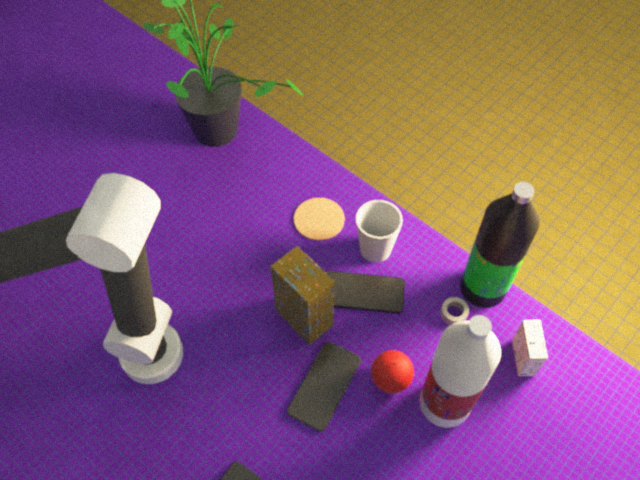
[request] Depth of the spot at pixel (0, 277) from the viewer in centimetres? Format: JSON
[reply] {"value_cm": 85.8}
[request] Need to know how much deeper the box @ (303, 294) is than the bottle @ (459, 371). Give it in centimetres. Format: JSON
[reply] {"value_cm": 14.2}
[request] Give the range difference of the spot at pixel (309, 310) relative to the spot at pixel (38, 253). Give it in centimetres. Format: JSON
[reply] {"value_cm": 28.1}
